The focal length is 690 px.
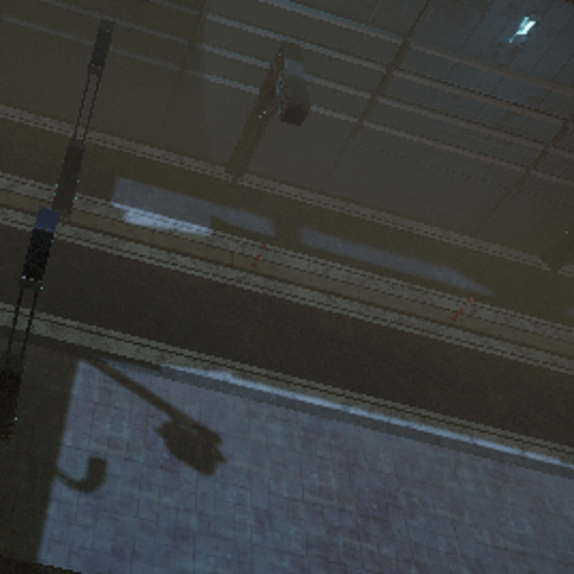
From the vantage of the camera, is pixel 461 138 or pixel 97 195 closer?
pixel 97 195

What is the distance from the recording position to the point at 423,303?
23.1 m

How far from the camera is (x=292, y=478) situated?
16320 millimetres

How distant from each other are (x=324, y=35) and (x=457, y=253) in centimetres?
925

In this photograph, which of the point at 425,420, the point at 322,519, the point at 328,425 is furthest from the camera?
the point at 425,420

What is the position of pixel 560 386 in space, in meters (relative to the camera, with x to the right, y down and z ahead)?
(7.70, 2.89, 22.84)

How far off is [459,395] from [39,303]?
1184 cm

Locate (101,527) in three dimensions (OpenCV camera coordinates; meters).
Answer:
(-3.75, 4.83, 13.45)

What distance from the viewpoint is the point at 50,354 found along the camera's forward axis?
51.3ft

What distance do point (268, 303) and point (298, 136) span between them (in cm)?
656

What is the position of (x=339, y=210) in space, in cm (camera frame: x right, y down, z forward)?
(159, -269, 2484)

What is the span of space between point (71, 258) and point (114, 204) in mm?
2909

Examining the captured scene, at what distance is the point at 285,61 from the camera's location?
19.9m

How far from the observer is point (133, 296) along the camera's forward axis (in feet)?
59.2

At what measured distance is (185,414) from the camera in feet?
53.1

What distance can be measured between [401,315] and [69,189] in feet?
35.1

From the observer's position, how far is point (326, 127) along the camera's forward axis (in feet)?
75.8

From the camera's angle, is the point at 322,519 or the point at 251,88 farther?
the point at 251,88

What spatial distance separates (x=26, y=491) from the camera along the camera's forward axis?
13.2 metres

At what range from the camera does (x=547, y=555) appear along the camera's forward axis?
59.2ft

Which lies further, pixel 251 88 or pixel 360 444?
pixel 251 88

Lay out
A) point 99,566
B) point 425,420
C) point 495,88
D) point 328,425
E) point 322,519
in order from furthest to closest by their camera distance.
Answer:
point 495,88, point 425,420, point 328,425, point 322,519, point 99,566

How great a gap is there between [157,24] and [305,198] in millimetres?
7918
